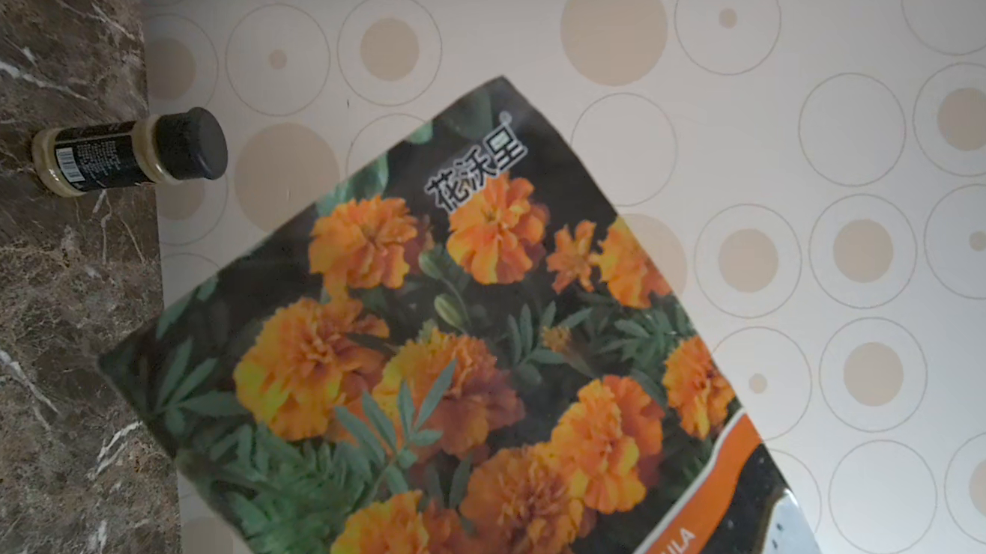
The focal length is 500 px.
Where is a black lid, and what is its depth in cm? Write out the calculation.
Pixel: (189, 138)
Endpoints: (159, 154), (224, 138)
Size in pixels = sqrt((224 - 159)**2 + (154 - 138)**2) = 67 px
Real size ~ 4.0 cm
Distance = focal length * real size / size in pixels = 500 * 4.0 / 67 = 29.9 cm
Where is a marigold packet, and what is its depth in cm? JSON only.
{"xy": [439, 394], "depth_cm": 11.9}
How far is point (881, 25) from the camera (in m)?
0.498
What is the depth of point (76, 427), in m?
0.328
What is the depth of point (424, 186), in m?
0.127
